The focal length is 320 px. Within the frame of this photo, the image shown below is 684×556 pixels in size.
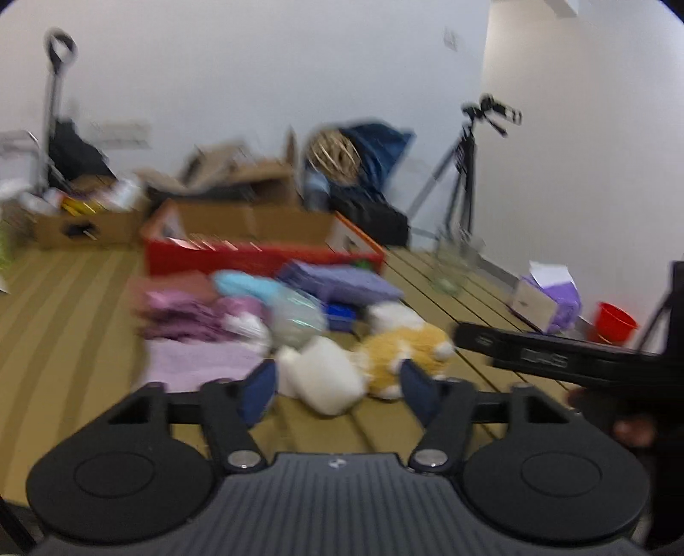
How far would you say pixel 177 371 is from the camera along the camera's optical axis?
207mm

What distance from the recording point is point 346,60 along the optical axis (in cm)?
99.4

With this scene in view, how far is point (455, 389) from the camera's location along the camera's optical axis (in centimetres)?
9.3

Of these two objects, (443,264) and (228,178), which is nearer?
(443,264)

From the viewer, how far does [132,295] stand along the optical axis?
344mm

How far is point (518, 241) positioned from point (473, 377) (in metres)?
2.153

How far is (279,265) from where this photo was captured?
0.392 meters

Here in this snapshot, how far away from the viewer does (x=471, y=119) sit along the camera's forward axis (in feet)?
3.295

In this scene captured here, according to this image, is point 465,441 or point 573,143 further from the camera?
point 573,143

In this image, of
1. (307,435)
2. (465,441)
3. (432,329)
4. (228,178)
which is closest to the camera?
(465,441)

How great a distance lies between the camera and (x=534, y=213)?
1929mm

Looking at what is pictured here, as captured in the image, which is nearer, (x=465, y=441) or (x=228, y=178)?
(x=465, y=441)

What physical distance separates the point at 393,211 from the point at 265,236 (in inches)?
19.67

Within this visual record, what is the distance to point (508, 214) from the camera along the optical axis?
211.9cm

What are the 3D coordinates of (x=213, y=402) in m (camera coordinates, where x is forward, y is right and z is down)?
(0.083, -0.036, 0.033)

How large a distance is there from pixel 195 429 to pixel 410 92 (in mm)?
1387

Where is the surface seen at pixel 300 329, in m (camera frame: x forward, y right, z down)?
(0.290, -0.035, 0.038)

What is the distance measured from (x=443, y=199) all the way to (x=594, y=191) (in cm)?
116.1

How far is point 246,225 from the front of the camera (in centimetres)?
57.4

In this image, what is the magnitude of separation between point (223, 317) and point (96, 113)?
3.438ft

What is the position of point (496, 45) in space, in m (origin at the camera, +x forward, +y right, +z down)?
(1.831, 1.306, -2.006)

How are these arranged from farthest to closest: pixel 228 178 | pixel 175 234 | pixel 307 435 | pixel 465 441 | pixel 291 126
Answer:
pixel 291 126 → pixel 228 178 → pixel 175 234 → pixel 307 435 → pixel 465 441

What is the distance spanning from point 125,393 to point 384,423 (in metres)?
0.221
